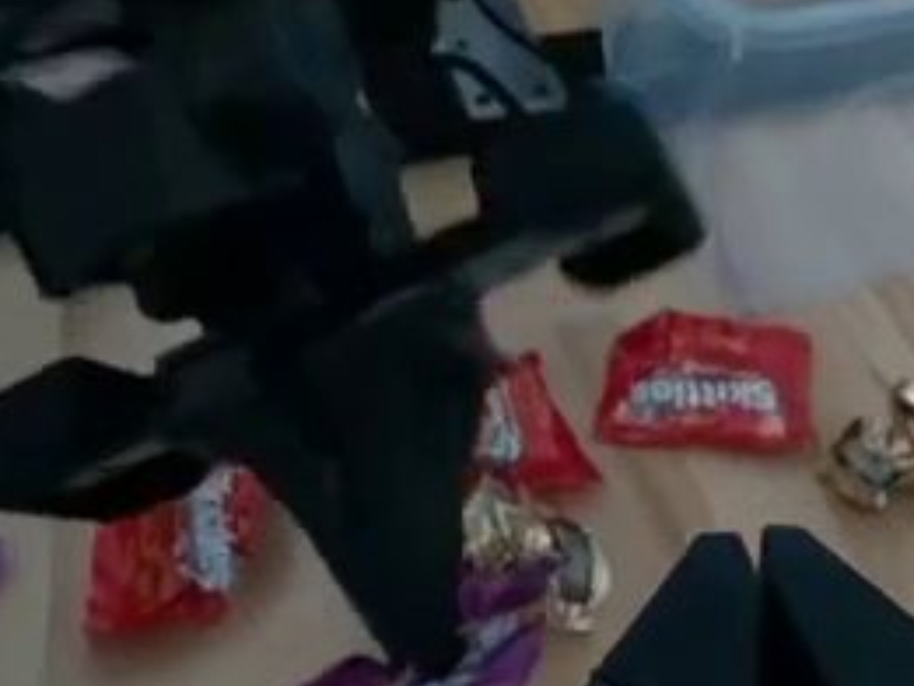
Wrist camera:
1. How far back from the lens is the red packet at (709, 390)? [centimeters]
44.7 centimeters
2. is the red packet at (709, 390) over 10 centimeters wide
no
